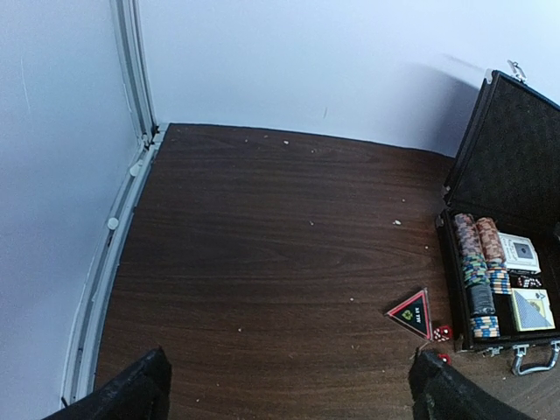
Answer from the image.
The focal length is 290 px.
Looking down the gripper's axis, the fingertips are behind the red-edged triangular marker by 18.0cm.
